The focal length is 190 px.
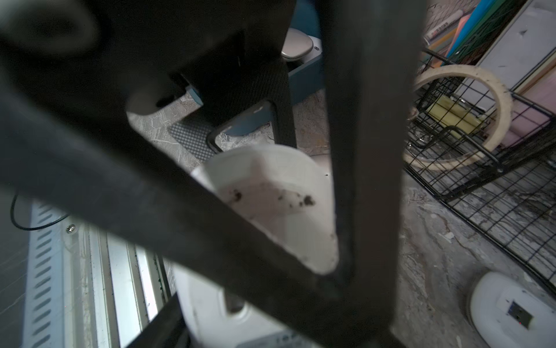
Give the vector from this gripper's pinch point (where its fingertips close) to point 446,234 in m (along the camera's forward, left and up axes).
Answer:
(0.097, -0.176, -0.007)

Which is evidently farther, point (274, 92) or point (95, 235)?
point (95, 235)

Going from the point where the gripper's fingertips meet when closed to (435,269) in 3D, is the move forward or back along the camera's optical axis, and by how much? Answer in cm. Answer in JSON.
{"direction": "forward", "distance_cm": 8.5}

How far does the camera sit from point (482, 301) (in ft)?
0.489

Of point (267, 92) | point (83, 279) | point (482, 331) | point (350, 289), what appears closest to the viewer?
point (350, 289)

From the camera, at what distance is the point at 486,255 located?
0.180 metres

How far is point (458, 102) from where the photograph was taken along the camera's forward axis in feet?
0.716

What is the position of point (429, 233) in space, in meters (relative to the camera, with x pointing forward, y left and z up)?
(0.194, -0.161, -0.058)

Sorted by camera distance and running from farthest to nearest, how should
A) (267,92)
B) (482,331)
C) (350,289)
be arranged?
(482,331) > (267,92) > (350,289)

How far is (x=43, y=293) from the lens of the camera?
21.0 cm

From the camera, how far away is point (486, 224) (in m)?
0.191

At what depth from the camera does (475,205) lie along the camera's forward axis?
0.656 ft

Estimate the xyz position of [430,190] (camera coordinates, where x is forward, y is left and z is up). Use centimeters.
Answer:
(21.0, -17.7, -1.9)

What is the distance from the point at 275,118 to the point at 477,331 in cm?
22.8

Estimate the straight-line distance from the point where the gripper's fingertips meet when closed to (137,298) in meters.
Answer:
0.185

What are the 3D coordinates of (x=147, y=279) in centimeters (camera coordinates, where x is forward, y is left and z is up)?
(20.7, 12.8, -10.7)

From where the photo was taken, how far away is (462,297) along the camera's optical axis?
16.9cm

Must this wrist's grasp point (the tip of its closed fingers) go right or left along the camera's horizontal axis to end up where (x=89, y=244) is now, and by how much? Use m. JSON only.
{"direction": "left", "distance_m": 0.212}

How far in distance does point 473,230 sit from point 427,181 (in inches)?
2.19

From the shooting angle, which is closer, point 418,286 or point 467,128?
point 418,286

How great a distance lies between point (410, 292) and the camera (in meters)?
0.174

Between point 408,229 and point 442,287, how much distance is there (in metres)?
0.050

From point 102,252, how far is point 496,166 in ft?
1.277

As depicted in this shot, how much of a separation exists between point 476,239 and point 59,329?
0.417 m

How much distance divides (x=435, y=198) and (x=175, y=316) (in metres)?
0.255

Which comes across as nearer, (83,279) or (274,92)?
(274,92)

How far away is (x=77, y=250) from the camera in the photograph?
0.751 ft
